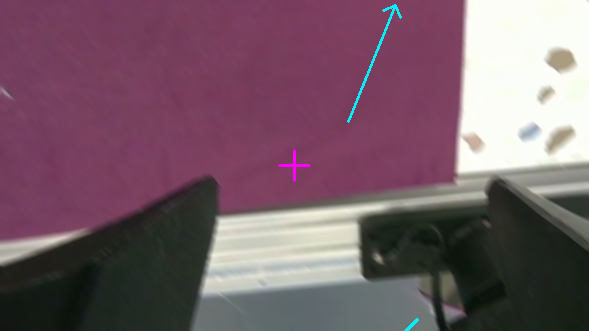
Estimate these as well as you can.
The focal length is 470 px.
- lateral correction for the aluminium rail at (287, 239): 54mm left
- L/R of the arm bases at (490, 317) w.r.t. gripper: Right
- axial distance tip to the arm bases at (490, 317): 16mm
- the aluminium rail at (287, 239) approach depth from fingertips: 93mm
